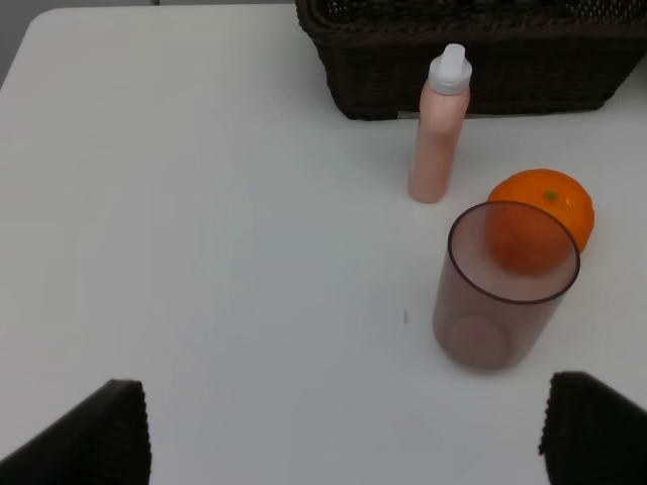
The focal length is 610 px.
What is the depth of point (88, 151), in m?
0.517
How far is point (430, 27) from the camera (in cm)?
45.2
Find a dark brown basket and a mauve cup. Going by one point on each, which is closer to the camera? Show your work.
Dark brown basket: at (544, 56), depth ~ 47.7 cm
Mauve cup: at (506, 277), depth ~ 38.3 cm
Compare the depths: 38.3 < 47.7
Closer: mauve cup
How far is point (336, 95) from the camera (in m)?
0.524
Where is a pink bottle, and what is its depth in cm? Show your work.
Pixel: (446, 91)
Edge pixels: (420, 120), (461, 126)
Apparent span = sqrt((461 - 420)**2 + (126 - 120)**2) = 41 px
True span ~ 2.9 cm
Depth = focal length * true span / apparent span = 610 * 2.9 / 41 = 43.1 cm
